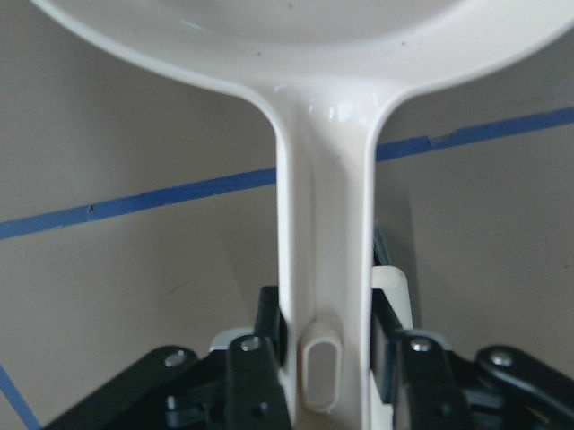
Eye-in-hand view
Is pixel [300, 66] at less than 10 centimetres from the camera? No.
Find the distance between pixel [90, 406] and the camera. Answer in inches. 3.4
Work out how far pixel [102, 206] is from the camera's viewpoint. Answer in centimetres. 23.3
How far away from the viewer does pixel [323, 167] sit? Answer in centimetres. 14.7
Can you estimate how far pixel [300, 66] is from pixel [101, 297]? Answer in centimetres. 18.4
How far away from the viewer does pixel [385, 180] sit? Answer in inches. 9.7
